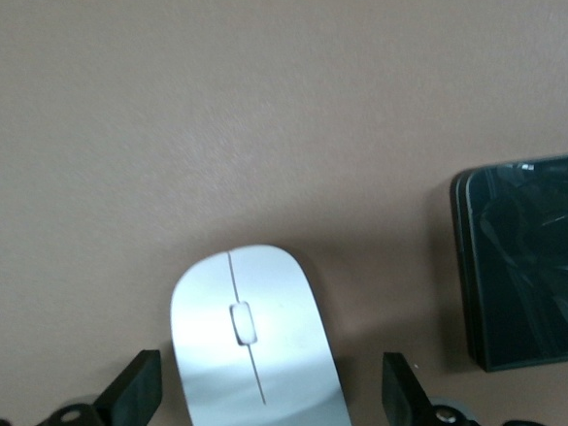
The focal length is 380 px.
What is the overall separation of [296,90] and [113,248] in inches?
4.01

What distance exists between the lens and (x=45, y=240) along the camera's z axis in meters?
0.16

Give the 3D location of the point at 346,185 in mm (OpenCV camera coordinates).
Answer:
(26, -11, 158)

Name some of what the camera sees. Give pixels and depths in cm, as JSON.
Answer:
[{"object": "mouse", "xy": [258, 355], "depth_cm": 13.5}]

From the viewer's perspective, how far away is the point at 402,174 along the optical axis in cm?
15.8

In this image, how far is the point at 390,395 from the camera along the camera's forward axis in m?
0.13

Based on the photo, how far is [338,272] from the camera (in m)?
0.16

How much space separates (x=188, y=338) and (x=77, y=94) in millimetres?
110

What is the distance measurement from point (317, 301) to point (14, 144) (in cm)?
14.3

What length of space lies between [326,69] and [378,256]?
3.22 inches

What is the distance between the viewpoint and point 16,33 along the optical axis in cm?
15.9

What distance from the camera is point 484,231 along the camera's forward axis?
14.6 centimetres

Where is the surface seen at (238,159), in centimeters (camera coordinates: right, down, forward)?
(-1.9, -2.2, 15.9)

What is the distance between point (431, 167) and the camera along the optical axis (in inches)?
6.21

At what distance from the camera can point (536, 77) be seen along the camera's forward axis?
0.513ft
